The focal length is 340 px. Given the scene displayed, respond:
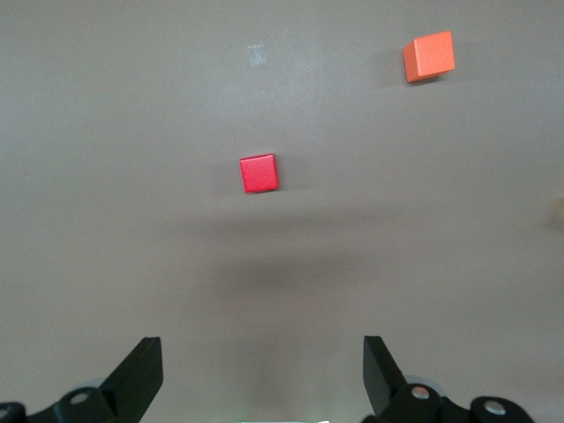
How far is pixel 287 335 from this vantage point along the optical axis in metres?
0.60

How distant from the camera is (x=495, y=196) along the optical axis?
54.1cm

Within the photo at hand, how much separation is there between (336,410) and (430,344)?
214 millimetres

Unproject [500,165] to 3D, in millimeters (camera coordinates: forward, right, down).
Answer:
(530, 339, -78)

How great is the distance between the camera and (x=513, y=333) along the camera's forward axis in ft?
1.95

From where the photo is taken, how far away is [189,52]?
499 mm

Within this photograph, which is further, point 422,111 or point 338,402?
point 338,402

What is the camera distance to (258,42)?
0.50 meters

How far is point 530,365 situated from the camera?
23.90 inches

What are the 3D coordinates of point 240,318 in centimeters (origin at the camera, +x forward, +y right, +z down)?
(59.3, -7.7, 17.9)

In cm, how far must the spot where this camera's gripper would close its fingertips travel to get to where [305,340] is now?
46.7

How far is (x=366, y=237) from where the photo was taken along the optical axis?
558mm

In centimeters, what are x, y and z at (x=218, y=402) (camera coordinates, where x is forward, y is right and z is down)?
(63.1, -12.4, 34.8)

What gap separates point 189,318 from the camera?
594 millimetres

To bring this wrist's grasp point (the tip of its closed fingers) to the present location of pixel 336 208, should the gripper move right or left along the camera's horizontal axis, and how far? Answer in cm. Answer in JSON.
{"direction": "right", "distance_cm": 9.3}

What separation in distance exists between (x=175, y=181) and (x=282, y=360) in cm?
36.4

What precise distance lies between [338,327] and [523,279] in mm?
322

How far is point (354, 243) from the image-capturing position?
56.1 cm

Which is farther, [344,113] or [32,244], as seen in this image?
[32,244]

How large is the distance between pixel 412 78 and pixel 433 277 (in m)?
0.32

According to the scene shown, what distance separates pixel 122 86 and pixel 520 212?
0.65 meters

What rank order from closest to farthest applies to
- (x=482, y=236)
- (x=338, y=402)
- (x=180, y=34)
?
(x=180, y=34)
(x=482, y=236)
(x=338, y=402)

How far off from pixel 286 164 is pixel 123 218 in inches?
11.05

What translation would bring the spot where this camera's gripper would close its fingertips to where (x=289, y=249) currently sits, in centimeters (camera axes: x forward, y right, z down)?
(40.0, 1.8, -0.5)

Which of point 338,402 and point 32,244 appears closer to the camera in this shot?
point 32,244

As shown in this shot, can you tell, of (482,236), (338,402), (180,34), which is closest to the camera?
(180,34)

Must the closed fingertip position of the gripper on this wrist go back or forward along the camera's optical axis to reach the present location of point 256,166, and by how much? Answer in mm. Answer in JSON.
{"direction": "forward", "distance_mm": 327}
